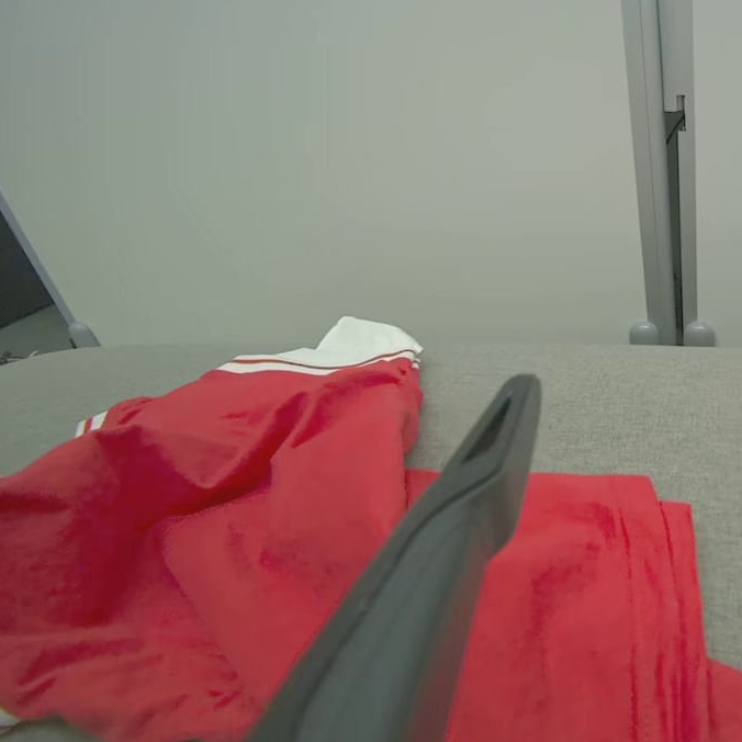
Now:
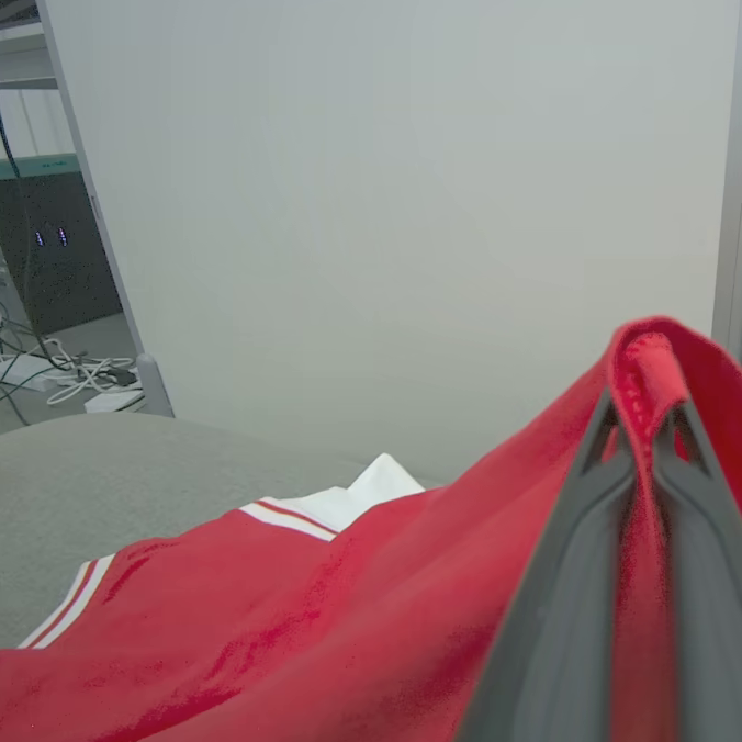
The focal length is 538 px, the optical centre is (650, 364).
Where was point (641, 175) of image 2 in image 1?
[542, 29]
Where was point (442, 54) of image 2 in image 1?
out of view
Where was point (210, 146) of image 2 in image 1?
[96, 81]
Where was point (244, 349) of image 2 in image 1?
[179, 294]
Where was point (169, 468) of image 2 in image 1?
[137, 366]
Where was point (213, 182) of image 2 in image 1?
[108, 120]
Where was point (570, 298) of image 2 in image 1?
[496, 172]
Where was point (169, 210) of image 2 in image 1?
[67, 160]
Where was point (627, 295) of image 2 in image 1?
[550, 159]
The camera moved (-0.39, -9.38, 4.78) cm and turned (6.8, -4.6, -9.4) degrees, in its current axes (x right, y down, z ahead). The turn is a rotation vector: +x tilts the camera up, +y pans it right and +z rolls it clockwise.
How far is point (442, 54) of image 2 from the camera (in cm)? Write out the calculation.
In image 1: out of view, so can't triangulate
Depth by eye ≈ 54.7 cm
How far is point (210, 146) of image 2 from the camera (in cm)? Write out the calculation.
In image 1: (96, 81)
Lens distortion: too large to triangulate
Depth by eye ≈ 68.5 cm
